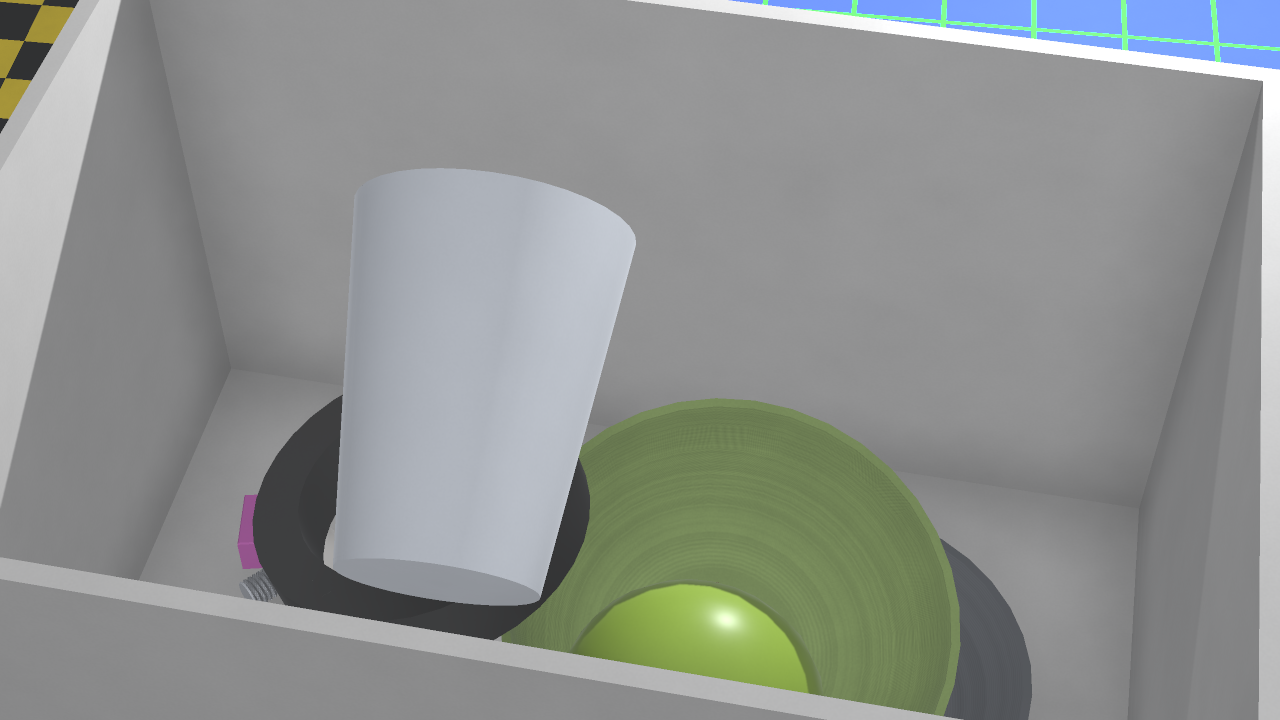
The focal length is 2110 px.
The straight-line distance between the cup near (469, 378) and point (668, 431) is 142 millimetres.
The real-world distance between point (881, 163) and point (391, 586) is approximately 220 millimetres.
The distance between the lens and the cup near (469, 378) is 591 millimetres.
Measured point to point, point (558, 96) and point (79, 310) are 175 millimetres apart.
Taking depth into account, point (236, 392) and point (638, 111) are 236 millimetres apart.
